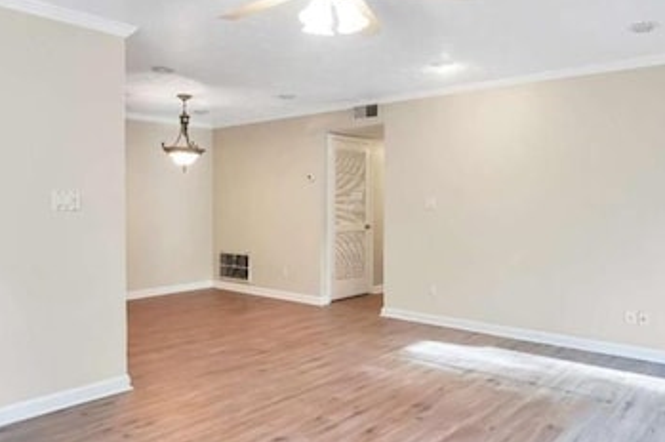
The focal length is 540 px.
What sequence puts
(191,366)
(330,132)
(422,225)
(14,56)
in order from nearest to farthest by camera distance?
(14,56) < (191,366) < (422,225) < (330,132)

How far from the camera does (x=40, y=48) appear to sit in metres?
3.39

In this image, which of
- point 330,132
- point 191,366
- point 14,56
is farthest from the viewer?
point 330,132

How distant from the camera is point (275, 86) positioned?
5.73 metres

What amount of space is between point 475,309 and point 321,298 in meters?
2.30

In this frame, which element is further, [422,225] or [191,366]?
[422,225]

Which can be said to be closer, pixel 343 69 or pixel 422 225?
pixel 343 69

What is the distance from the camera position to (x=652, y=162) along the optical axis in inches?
180

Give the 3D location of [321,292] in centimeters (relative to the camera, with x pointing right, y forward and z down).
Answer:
(-15, 725, 96)

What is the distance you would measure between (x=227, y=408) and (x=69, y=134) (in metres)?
2.09

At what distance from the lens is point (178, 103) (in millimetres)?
6780

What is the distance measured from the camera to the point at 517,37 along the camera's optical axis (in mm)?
3987

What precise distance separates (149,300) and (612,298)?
5.75 m

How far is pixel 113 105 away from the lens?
148 inches

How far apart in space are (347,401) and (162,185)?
17.3ft

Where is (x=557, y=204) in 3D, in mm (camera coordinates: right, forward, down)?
(2125, 5084, -156)

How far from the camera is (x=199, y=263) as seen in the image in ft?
27.7

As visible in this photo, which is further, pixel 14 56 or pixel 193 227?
pixel 193 227

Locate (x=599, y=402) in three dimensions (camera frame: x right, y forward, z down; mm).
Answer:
(1813, 3676, 1235)

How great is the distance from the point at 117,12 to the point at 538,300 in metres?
4.36

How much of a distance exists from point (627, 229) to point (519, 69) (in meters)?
1.72

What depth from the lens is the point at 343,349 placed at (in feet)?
16.3

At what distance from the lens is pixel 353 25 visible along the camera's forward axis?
2681 millimetres
